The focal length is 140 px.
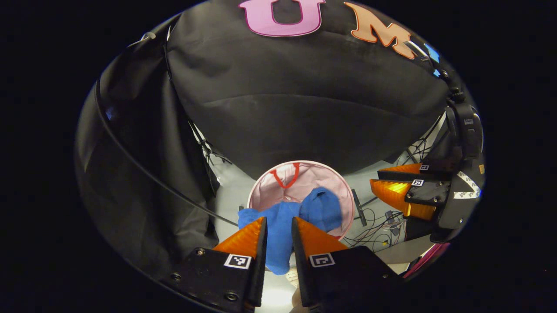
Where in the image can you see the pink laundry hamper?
(343, 187)

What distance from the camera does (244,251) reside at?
0.247ft

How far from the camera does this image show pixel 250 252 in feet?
0.24

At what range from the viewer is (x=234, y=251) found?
0.07m
